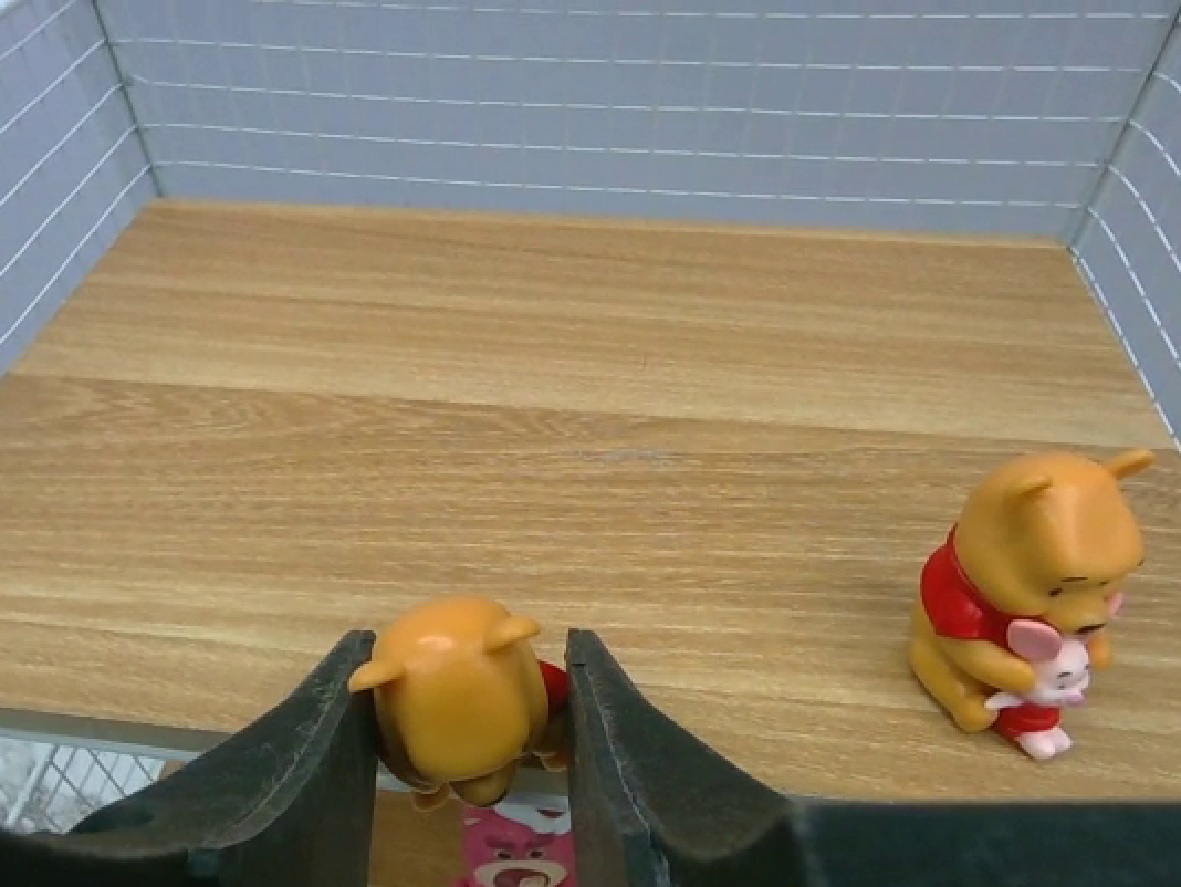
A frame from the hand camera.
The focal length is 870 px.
What gripper opening do I need for the orange-yellow toy at (467, 697)? (Unit: cm) Round it. Tell me briefly. 3 centimeters or so.
depth from camera for the orange-yellow toy at (467, 697)
(Unit: cm) Round it. Tell me briefly. Close to 13 centimeters.
